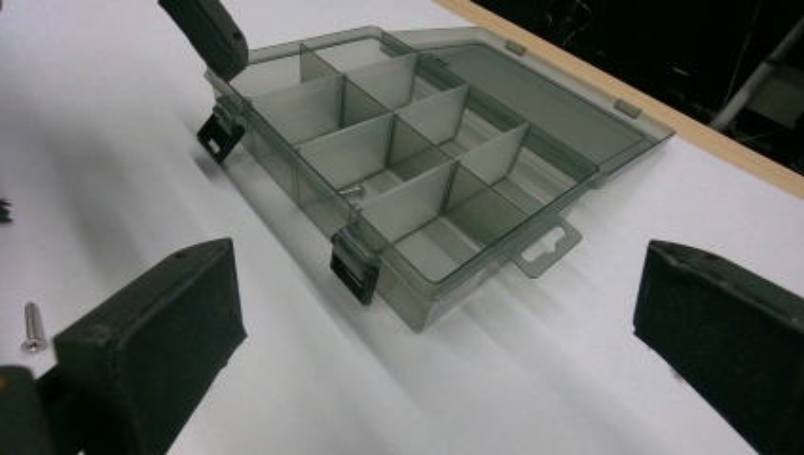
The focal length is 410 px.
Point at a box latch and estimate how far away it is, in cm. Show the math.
Position in the image: (353, 262)
Endpoints: (332, 238), (374, 286)
Size in the image = √((374 - 332)² + (286 - 238)²) = 64 px
Physical size ≈ 2.8 cm
Depth = focal length · physical size / size in the image = 410 · 2.8 / 64 = 17.9 cm
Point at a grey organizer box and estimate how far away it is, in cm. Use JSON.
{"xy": [427, 200], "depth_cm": 21.3}
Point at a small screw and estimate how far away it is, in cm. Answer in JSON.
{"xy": [35, 344], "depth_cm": 15.9}
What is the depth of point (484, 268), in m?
0.171
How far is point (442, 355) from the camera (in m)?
0.180
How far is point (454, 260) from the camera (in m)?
0.216
